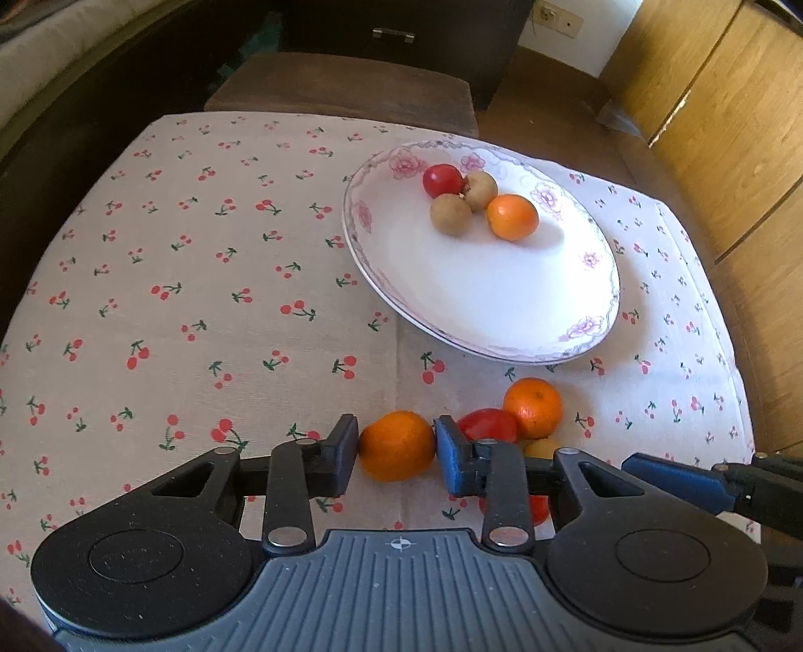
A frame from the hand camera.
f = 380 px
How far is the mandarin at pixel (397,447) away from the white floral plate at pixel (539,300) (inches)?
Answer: 5.8 in
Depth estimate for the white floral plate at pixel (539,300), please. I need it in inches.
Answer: 9.2 in
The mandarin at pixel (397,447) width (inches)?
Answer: 1.3 in
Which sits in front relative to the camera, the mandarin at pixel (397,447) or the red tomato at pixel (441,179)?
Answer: The mandarin
